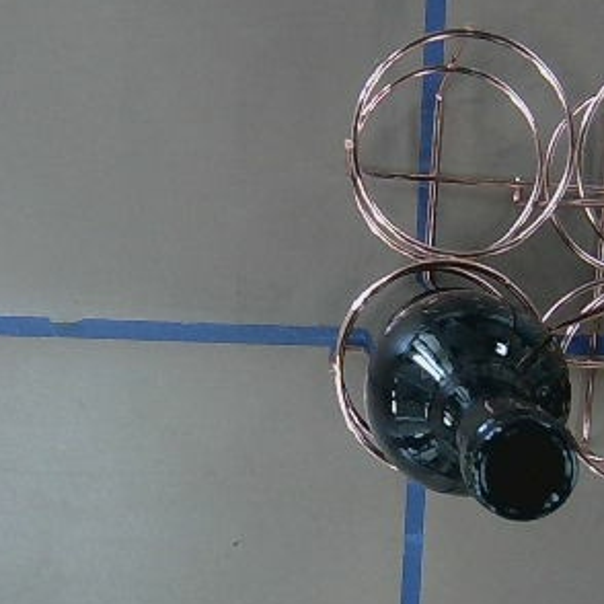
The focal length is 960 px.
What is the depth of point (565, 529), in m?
0.497
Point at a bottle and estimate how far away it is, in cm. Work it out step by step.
Pixel: (465, 366)
Edge pixels: (368, 404), (568, 404)
Size in the image = 568 - 368 = 200 px
Actual size ~ 6.8 cm
Distance from the camera = focal length * actual size / size in the image = 960 * 6.8 / 200 = 32.6 cm
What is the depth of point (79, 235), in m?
0.481
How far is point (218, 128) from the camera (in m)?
0.476
